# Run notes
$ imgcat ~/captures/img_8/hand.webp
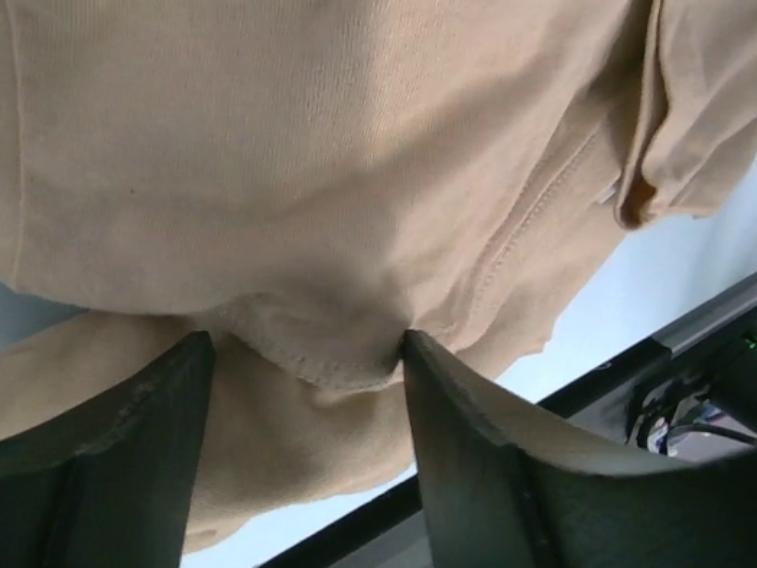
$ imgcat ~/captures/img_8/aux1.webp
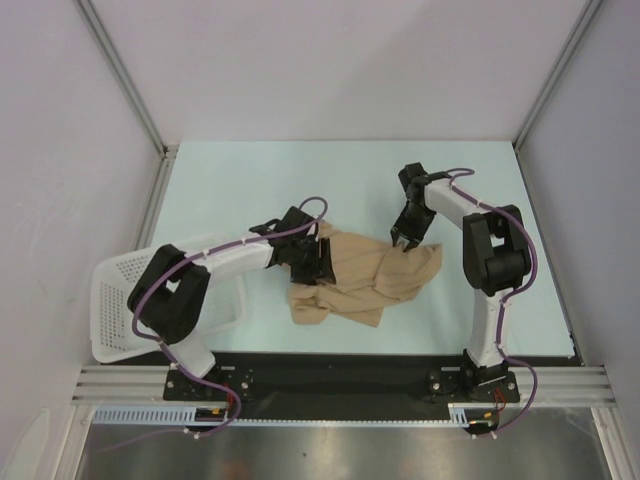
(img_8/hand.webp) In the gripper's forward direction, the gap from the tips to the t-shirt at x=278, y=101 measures 1.1 cm.
